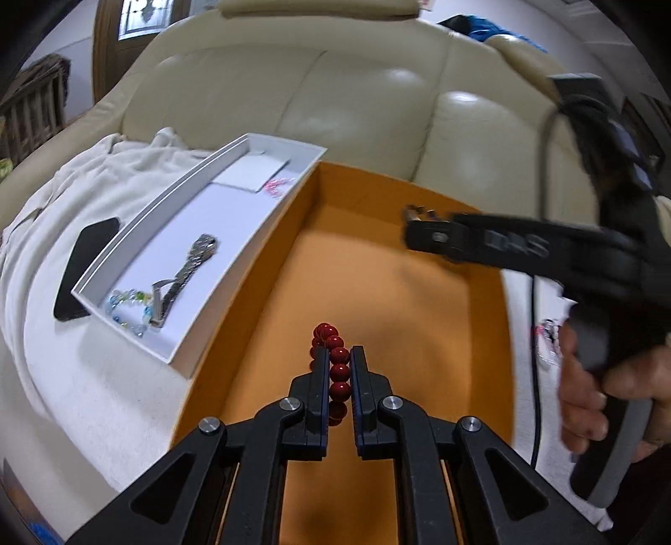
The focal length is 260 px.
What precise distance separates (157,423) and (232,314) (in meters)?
0.12

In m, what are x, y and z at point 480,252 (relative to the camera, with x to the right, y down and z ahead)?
(0.059, -0.014, 0.092)

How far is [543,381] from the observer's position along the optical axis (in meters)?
0.20

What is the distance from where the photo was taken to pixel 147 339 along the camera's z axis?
0.17 m

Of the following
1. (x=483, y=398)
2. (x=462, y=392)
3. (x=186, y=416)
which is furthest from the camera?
(x=462, y=392)

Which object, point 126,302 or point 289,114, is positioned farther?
point 289,114

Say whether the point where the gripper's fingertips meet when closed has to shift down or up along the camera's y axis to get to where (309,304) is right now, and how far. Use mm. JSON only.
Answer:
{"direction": "up", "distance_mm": 20}

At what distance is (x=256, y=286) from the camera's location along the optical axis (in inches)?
7.29

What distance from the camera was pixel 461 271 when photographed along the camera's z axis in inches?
10.80

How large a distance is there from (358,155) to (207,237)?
0.880ft

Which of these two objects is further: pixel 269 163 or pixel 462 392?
pixel 269 163

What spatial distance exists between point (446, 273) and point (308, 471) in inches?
9.23

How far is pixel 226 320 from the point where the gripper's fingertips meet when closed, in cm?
6.8

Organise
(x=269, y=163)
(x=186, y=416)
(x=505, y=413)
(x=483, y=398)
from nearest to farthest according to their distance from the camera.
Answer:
(x=186, y=416) < (x=505, y=413) < (x=483, y=398) < (x=269, y=163)

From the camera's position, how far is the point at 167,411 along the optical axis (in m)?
0.15

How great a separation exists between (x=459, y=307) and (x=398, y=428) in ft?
0.67

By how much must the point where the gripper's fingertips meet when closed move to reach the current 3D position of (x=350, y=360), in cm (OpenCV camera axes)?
(0.7, -0.1, -1.6)

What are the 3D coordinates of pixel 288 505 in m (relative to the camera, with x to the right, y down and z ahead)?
(-0.031, 0.145, 0.123)

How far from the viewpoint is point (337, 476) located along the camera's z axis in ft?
0.47

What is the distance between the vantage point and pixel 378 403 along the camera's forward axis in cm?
7.9

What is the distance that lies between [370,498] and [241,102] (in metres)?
0.55

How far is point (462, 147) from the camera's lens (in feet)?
1.13

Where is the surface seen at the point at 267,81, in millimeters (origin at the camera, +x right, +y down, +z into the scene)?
(-121, -368, 340)

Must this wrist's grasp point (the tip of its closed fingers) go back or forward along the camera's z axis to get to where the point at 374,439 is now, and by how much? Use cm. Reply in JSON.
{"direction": "back", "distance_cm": 6.4}

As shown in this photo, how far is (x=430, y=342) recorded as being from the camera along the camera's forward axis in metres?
0.21

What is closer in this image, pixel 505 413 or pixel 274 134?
pixel 505 413

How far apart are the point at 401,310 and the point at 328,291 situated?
0.07 metres
